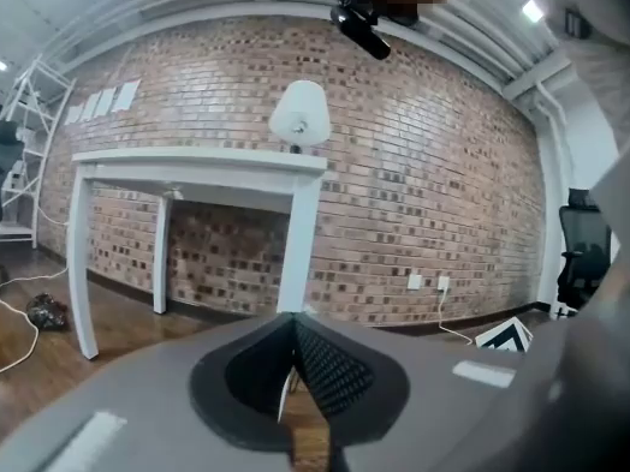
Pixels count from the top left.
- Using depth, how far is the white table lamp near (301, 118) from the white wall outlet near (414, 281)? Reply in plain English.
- In the real scene, the white table lamp near (301, 118) and the white wall outlet near (414, 281) are separated by 110.0cm, point to point.
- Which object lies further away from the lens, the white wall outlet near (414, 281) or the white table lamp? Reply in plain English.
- Depth comparison of the white wall outlet near (414, 281) and the white table lamp: the farther is the white wall outlet.
